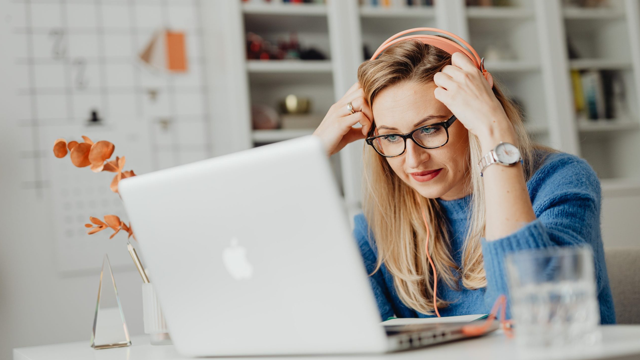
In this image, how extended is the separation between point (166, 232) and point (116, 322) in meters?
0.47

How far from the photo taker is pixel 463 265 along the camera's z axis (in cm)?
129

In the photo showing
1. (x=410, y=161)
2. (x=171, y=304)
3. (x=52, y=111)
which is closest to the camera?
(x=171, y=304)

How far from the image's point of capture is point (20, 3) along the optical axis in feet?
8.68

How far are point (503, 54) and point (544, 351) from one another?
2656 millimetres

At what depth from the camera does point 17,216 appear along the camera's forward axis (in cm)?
256

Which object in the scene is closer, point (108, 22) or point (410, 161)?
point (410, 161)

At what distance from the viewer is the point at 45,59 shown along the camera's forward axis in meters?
2.65

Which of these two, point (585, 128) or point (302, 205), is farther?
point (585, 128)

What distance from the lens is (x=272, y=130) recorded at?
268 cm

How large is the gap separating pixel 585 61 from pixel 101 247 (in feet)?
8.30

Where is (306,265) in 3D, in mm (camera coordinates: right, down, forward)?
(-14, 89, 610)

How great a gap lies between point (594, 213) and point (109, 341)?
91 centimetres

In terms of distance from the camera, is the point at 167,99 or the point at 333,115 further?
the point at 167,99

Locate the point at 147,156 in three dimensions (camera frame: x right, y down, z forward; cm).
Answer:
(-80, -11, 273)

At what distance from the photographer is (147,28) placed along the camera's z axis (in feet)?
9.16

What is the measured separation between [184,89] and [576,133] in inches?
76.7

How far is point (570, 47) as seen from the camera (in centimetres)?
306

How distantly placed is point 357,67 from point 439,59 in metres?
1.50

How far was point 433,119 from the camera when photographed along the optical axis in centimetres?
122

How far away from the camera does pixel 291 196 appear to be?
0.60 meters

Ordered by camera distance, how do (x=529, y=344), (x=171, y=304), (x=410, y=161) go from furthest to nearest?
(x=410, y=161) → (x=171, y=304) → (x=529, y=344)

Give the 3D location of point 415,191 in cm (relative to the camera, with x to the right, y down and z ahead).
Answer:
(23, 3, 143)
